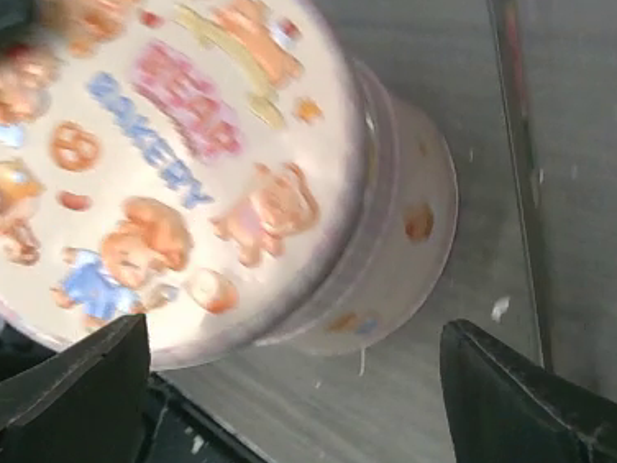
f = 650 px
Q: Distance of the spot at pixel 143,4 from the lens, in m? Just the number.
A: 0.190
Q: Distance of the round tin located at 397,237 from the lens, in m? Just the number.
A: 0.254
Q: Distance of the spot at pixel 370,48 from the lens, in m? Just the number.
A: 0.345
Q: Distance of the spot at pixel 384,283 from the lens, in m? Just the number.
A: 0.262
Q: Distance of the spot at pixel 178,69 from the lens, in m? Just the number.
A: 0.189
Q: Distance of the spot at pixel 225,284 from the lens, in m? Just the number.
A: 0.187
